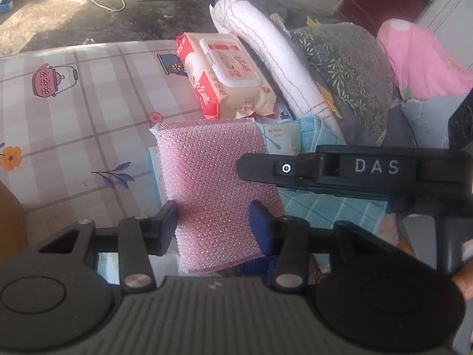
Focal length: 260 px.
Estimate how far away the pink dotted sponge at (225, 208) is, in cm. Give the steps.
Physical span ≈ 10.6 cm
Edges: (206, 119), (237, 265)
Span in pixels = √((237 − 206)² + (265 − 119)²) = 149 px
Distance from the camera = focal length × physical span / span in pixels = 260 × 10.6 / 149 = 18.5 cm
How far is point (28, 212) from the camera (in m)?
0.237
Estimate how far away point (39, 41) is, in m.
0.948
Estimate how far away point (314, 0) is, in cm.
221.3
